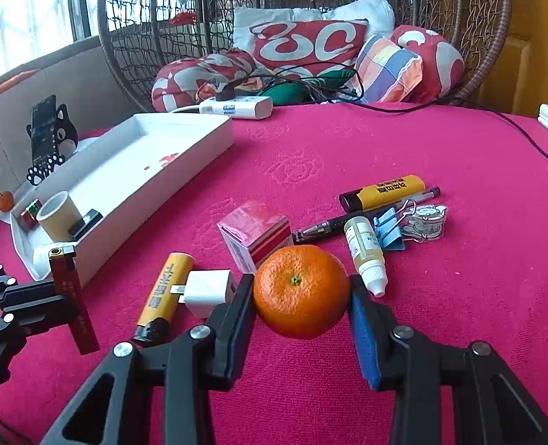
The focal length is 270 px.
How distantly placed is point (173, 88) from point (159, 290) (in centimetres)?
48.4

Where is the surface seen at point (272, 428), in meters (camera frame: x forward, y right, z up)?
(0.113, -0.004, -0.110)

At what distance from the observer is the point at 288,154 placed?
311 millimetres

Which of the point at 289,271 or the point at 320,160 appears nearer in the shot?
the point at 289,271

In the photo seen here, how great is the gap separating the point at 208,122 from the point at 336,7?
839mm

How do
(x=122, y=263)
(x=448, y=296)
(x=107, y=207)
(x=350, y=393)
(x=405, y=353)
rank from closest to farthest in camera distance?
(x=405, y=353), (x=350, y=393), (x=448, y=296), (x=122, y=263), (x=107, y=207)

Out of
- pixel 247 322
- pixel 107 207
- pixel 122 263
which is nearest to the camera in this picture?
pixel 247 322

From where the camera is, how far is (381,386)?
64mm

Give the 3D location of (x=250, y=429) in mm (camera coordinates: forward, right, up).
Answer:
(114, -16, -112)

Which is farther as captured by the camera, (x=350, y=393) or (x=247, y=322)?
(x=350, y=393)

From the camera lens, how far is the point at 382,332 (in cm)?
7.8

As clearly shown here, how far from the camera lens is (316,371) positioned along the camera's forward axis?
134mm

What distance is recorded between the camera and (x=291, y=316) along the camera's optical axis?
97 mm

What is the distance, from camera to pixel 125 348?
72 millimetres

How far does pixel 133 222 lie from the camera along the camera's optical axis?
24.3 cm

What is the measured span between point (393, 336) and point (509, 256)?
0.164 meters

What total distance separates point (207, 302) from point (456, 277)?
16.7cm

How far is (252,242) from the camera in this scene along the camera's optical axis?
0.152m

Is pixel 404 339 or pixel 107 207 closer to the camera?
pixel 404 339

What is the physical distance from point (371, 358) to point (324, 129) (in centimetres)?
32.9

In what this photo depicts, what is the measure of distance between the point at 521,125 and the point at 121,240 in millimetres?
598

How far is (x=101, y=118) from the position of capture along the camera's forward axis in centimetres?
66.3

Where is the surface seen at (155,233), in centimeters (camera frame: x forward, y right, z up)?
(24.5, -11.5, -1.2)
